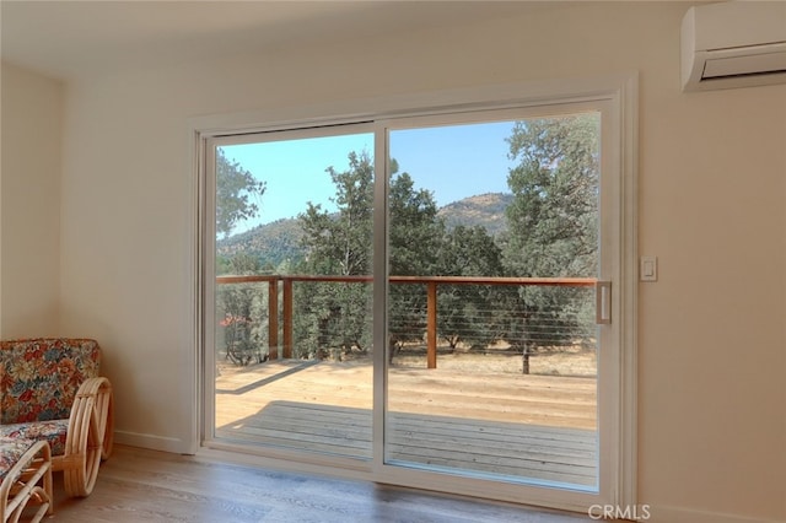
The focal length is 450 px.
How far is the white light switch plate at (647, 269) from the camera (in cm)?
214.3
